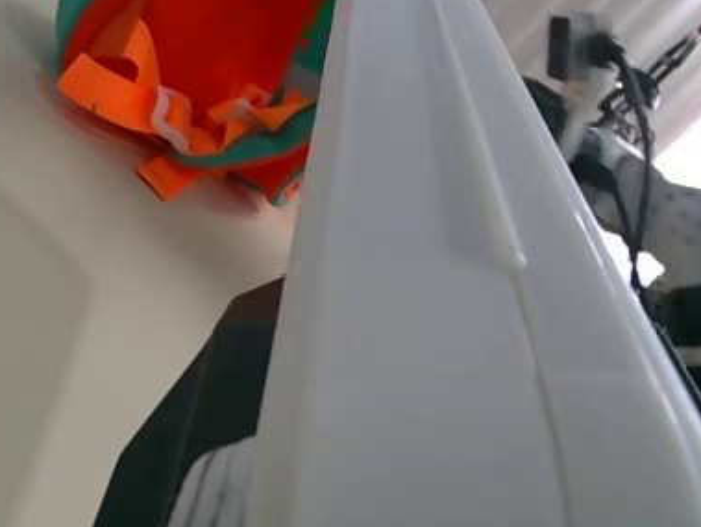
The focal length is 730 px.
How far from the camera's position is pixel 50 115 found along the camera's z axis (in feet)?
1.020

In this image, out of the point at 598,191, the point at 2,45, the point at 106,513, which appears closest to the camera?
the point at 106,513

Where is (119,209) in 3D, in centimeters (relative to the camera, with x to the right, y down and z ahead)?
(-9.6, -2.2, 30.4)

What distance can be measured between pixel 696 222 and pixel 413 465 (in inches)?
16.39

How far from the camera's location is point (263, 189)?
42.4 cm

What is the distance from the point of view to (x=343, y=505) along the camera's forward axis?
0.065 meters

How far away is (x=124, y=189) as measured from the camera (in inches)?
12.42

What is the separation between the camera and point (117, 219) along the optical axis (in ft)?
0.981

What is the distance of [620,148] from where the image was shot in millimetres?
437

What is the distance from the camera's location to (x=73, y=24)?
0.355 meters

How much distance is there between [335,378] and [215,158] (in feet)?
1.032

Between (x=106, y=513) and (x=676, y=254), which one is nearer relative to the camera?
(x=106, y=513)

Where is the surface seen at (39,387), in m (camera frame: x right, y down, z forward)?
(-0.089, 0.036, 0.210)

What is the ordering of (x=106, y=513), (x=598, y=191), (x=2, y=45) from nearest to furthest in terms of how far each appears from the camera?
(x=106, y=513) → (x=2, y=45) → (x=598, y=191)

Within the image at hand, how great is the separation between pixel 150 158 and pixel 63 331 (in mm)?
136

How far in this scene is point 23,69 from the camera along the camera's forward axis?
0.317 metres

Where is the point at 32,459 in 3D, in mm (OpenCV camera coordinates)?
(-83, 51, 190)

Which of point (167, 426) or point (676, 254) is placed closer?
point (167, 426)

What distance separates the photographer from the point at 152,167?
0.343 metres

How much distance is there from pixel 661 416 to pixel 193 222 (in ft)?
0.953
